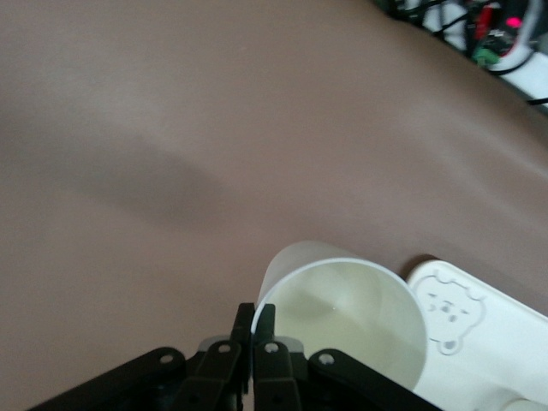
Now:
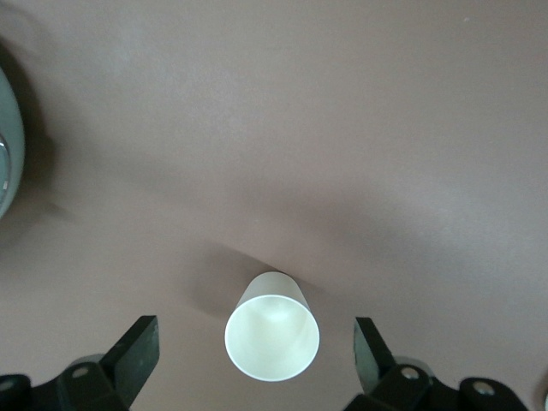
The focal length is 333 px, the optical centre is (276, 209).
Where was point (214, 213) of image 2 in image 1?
[10, 222]
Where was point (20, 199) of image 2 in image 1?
out of view
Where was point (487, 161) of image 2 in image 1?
[272, 174]
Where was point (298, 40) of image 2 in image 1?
[85, 61]
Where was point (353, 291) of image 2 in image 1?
[155, 296]
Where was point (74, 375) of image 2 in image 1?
on the gripper
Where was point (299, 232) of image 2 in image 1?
[98, 240]
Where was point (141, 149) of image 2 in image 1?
out of view
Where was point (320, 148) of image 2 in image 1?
[113, 161]
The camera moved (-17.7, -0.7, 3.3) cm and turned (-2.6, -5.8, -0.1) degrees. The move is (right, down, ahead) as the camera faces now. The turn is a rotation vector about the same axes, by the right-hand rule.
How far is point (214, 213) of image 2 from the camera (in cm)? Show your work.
Match in image 1: (10, 222)
Lens distortion: small
With the camera's turn undone = (10, 222) rotated by (2.6, 5.8, 0.1) degrees = (61, 206)
Parallax in x = 61 - 214 = -153 px
Pixels from centre = 61 - 276 = -215 px
Depth = (focal length * move right - pixels from centre * move ahead) / parallax = (333 * (-17.7) - (-215) * 3.3) / (-153) = (-5894.1 - (-709.5)) / (-153) = -5184.6 / (-153) = 33.9 cm
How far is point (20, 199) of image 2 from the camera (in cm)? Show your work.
Match in image 1: out of view, so can't triangulate
Depth by eye ≈ 33.0 cm
